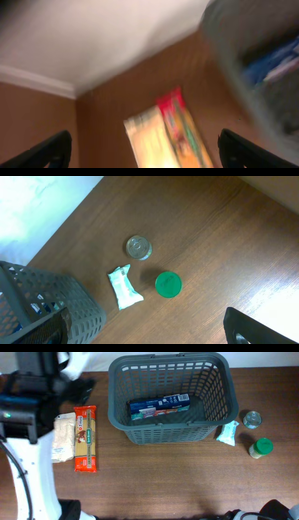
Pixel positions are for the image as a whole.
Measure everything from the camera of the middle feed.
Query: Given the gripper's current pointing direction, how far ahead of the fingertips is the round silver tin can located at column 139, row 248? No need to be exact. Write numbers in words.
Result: thirty-six centimetres
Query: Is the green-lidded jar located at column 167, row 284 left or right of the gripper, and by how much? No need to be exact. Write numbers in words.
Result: right: five centimetres
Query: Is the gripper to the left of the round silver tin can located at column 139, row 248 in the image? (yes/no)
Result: no
